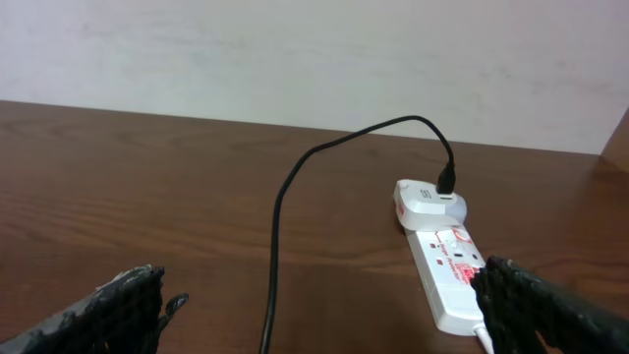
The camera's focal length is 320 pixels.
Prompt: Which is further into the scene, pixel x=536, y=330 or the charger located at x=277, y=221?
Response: charger located at x=277, y=221

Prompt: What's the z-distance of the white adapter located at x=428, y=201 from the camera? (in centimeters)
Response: 33.3

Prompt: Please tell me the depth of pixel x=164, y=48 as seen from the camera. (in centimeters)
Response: 55.6

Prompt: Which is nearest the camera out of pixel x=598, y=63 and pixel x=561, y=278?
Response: pixel x=561, y=278

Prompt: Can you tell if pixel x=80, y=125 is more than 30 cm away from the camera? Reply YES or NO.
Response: YES.

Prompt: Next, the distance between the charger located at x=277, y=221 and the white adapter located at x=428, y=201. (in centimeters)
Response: 17.0

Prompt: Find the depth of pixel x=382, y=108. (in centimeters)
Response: 59.3

